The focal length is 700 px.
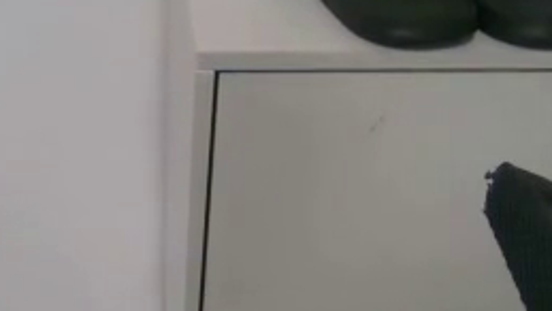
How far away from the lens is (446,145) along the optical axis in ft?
1.023

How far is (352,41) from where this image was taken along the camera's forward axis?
0.280 meters

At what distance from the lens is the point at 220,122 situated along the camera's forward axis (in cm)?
27.8

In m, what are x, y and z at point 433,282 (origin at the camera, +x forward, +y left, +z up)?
(0.367, -0.079, -0.065)

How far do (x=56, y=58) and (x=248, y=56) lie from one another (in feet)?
0.890

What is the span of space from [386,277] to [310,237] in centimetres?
5.5

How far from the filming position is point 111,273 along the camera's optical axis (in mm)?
613

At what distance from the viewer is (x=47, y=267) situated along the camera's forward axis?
0.597m

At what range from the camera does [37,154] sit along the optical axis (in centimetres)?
53.0

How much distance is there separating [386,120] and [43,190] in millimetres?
347

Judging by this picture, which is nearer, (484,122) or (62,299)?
(484,122)

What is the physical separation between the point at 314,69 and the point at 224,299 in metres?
0.130

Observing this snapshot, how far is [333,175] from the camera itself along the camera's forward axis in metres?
0.307

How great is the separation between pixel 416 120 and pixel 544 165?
2.85 inches

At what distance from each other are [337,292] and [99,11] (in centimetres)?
25.8

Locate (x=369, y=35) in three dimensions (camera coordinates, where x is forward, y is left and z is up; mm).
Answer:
(280, -34, 46)

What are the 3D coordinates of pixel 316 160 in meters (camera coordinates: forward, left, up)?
(0.300, -0.015, -0.003)

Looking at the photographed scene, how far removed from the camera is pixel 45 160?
0.533 m

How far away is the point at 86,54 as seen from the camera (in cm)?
49.1
